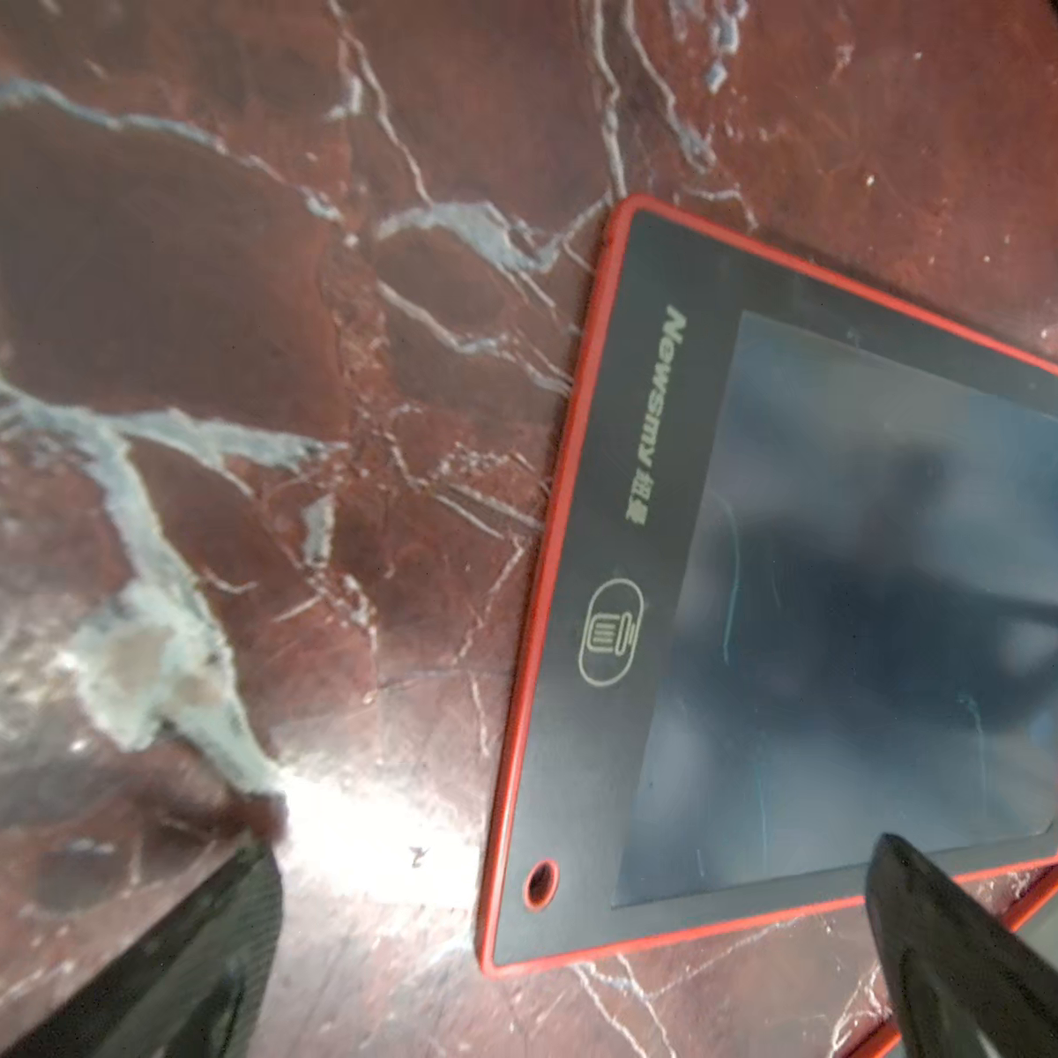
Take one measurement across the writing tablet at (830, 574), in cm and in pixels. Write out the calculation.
Real size ≈ 14.5 cm
Edges: (701, 935), (925, 311)
Size in the image = sqrt((925 - 701)^2 + (935 - 311)^2) = 663 px
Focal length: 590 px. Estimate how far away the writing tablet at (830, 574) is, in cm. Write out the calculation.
Distance = focal length * real size / size in the image = 590 * 14.5 / 663 = 12.9 cm
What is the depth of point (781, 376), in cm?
11.9
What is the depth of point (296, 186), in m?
0.08
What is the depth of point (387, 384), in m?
0.09
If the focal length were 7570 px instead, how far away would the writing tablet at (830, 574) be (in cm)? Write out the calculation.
Distance = focal length * real size / size in the image = 7570 * 14.5 / 663 = 165.6 cm
